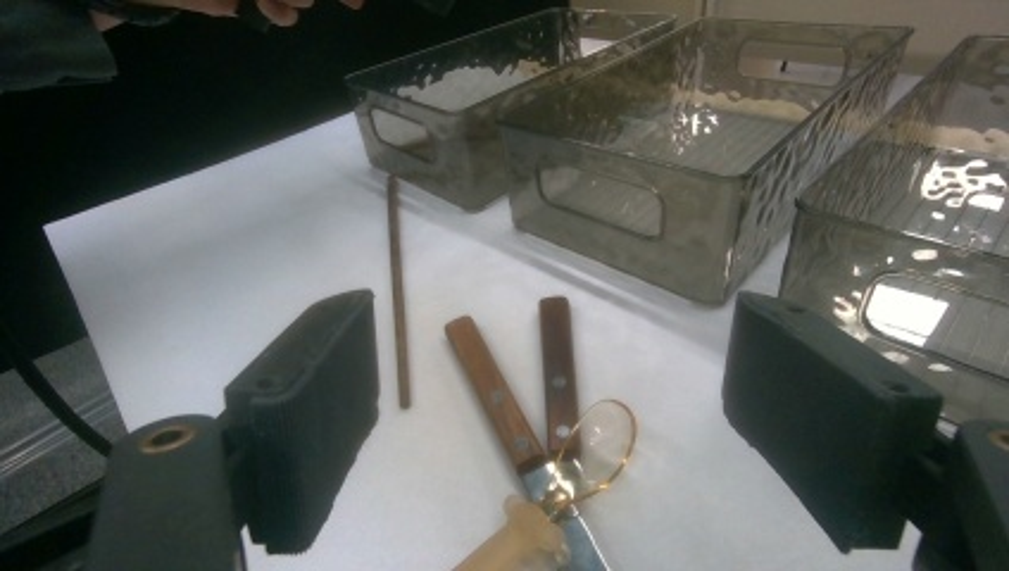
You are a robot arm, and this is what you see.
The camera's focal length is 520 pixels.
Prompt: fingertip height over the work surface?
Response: I'd estimate 0.114 m.

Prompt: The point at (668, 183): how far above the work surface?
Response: It's 0.069 m up.

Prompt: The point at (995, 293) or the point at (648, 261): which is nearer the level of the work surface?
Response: It's the point at (648, 261).

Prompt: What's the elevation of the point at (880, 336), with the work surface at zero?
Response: Its height is 0.035 m.

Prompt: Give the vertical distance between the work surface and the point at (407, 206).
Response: It's 0.000 m up.

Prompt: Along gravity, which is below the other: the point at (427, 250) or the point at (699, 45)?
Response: It's the point at (427, 250).

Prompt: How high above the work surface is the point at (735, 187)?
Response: Its height is 0.074 m.

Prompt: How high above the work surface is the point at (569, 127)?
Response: It's 0.048 m up.

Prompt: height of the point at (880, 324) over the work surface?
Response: Its height is 0.035 m.

